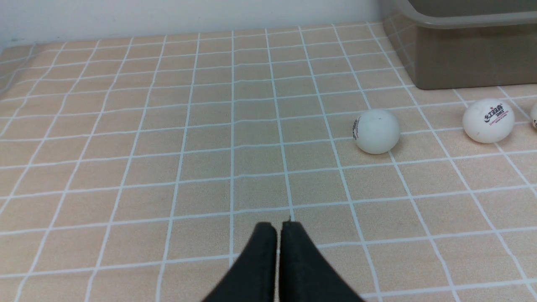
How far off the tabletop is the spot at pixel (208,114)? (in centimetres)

around 0.0cm

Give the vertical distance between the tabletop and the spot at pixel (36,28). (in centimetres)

around 1.9cm

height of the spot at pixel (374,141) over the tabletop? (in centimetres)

around 2.3cm

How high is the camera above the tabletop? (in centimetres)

around 23.8cm

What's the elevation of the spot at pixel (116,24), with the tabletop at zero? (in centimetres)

around 1.6cm

